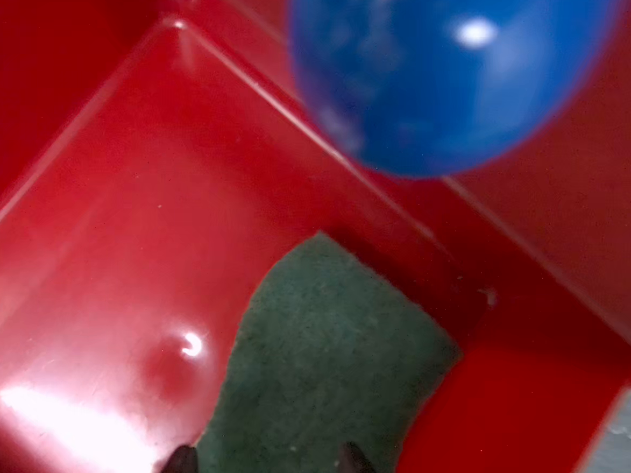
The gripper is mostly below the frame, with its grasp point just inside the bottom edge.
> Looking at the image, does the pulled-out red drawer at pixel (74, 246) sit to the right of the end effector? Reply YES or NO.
NO
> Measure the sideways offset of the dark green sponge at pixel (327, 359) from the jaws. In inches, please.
Seen from the wrist camera, the dark green sponge at pixel (327, 359) is offset from the fingertips by 0.9in to the right.
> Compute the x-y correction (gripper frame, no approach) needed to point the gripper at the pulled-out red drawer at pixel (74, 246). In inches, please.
The in-plane displacement from the gripper axis to the pulled-out red drawer at pixel (74, 246) amounts to 3.1in to the left and 1.1in up.
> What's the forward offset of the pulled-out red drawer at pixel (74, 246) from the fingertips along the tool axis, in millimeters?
The fingertips would draw even with the pulled-out red drawer at pixel (74, 246) after a forward move of 65mm.
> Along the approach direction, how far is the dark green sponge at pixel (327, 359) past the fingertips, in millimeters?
The approach-axis offset between the TCP and the dark green sponge at pixel (327, 359) is 48mm.
